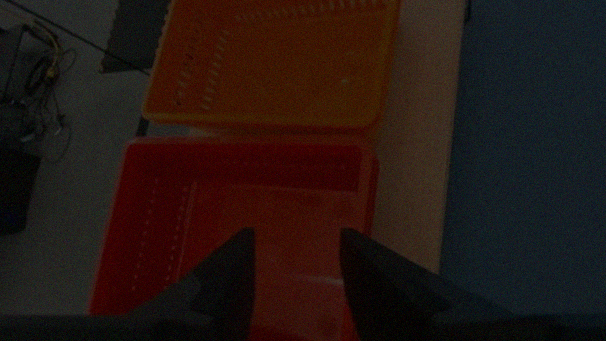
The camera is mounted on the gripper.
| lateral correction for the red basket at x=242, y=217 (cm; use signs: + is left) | +2.5 |
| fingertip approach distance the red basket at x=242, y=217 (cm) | 11.1 |
